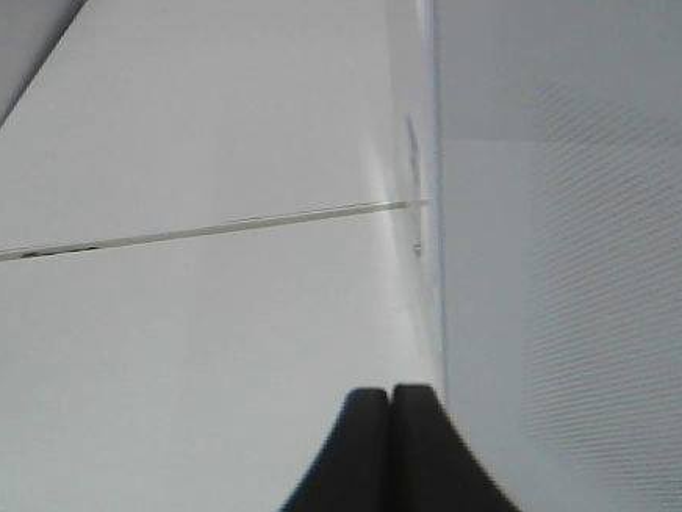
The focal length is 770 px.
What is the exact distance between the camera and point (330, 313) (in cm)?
47.9

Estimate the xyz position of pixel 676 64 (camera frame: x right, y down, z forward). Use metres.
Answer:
(0.083, -0.047, 0.187)

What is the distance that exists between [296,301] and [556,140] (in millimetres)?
286

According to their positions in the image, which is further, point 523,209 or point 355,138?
point 355,138

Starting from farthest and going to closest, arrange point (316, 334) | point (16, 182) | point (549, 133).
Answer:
point (16, 182) → point (316, 334) → point (549, 133)

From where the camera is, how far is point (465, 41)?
0.245m

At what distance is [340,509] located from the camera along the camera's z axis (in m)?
0.084

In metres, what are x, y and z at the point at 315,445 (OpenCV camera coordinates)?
(-0.013, 0.097, 0.397)

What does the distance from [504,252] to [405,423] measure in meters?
0.181

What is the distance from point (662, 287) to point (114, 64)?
74.7 centimetres

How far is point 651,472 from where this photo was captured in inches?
10.15

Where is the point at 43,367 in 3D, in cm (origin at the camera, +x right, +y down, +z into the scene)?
(-17.7, 6.6, 47.6)

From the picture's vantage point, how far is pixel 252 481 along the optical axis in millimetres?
384

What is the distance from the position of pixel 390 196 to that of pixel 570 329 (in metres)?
0.325

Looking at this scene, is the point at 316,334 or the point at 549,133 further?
the point at 316,334

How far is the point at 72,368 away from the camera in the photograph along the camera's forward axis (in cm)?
47.1

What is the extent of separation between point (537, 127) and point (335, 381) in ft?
0.767

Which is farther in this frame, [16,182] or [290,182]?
[16,182]

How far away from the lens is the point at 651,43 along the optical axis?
190 millimetres

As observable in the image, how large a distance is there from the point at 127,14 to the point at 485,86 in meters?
0.836

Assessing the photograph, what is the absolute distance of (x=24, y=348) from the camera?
49.4 cm

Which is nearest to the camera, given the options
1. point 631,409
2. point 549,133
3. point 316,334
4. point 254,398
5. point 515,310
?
point 549,133

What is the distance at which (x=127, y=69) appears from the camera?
84.1 cm
